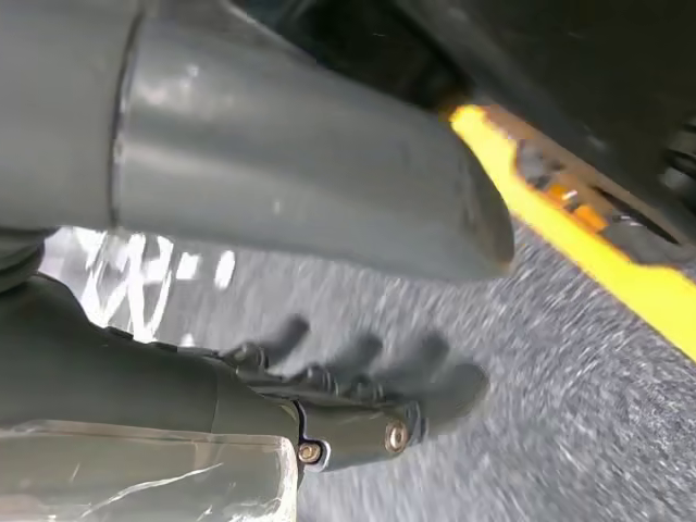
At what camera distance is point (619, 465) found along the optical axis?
52.8cm

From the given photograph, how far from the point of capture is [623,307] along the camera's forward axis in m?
0.533

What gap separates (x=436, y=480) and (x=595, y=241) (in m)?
0.398

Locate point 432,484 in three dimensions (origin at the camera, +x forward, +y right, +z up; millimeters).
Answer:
(675, 124, -327)

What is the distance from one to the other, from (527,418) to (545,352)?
0.089 metres

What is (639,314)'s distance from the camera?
1.711ft

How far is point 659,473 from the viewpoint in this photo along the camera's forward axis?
504 mm

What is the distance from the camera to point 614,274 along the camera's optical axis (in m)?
0.540

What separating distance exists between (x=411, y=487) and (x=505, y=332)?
282mm

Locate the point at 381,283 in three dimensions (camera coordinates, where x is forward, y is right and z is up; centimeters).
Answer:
(74.5, 5.3, -3.6)

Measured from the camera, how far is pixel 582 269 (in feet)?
1.850

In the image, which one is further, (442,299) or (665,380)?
(442,299)

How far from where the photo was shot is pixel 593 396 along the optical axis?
1.801 ft

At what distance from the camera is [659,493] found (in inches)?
19.83

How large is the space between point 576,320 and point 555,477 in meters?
0.199

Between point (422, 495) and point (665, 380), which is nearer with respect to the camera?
point (665, 380)

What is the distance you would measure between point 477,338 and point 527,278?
0.352 ft

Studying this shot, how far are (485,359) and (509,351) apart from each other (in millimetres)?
36

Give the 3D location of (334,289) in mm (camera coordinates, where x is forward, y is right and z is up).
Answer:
(803, -22, -49)

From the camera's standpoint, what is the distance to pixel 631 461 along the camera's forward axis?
0.521m
